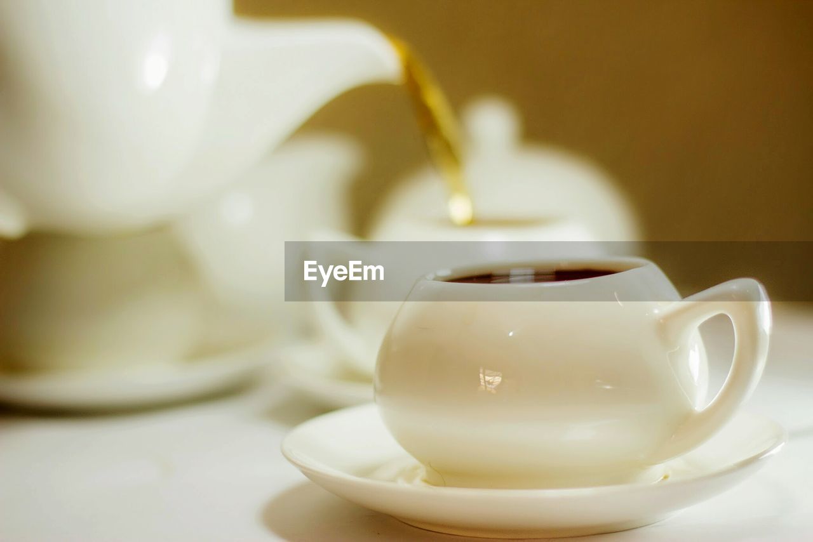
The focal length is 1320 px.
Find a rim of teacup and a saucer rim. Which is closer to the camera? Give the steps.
Rim of teacup: at (540, 264), depth ≈ 40.0 cm
Saucer rim: at (519, 492), depth ≈ 33.4 cm
Comparison: 33.4 < 40.0
Closer to the camera: saucer rim
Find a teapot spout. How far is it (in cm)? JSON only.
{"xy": [282, 86], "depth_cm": 51.6}
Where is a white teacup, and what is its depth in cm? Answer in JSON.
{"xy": [560, 376], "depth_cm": 34.9}
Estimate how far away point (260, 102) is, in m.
0.510
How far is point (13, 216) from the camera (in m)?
0.485
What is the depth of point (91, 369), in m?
0.530
